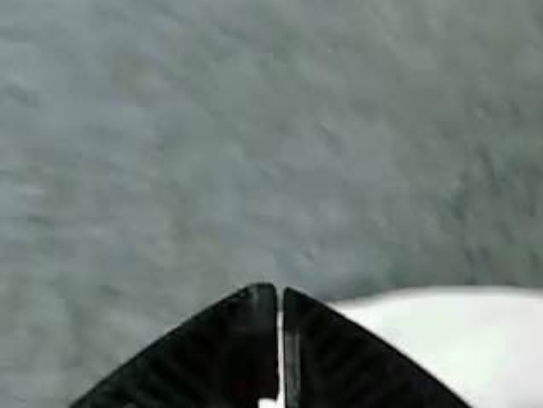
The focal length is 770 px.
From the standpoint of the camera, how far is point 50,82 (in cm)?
28.8

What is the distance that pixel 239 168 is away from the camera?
291mm

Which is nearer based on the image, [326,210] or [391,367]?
[391,367]

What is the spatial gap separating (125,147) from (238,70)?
5.1 centimetres

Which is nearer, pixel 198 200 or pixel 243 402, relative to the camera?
pixel 243 402

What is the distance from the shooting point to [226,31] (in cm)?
29.6

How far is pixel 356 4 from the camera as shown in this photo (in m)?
0.303

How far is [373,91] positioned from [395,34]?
25 mm

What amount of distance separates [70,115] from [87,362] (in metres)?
0.089

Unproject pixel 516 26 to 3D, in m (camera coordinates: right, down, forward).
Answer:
(0.099, -0.072, 0.308)

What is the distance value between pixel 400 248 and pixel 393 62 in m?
0.073

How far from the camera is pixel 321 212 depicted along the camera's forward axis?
0.292 m

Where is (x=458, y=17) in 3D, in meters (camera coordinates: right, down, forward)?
(0.075, -0.075, 0.306)

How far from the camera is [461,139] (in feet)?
0.986

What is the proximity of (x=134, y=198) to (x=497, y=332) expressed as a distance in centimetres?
14.2

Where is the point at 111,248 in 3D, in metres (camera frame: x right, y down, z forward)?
(-0.058, 0.016, 0.284)

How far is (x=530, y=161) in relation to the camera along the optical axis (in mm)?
302

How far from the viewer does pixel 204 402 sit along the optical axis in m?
0.104

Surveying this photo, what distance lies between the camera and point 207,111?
0.292 m

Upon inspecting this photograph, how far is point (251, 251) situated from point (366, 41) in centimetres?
9.4

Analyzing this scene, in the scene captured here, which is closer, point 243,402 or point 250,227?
point 243,402
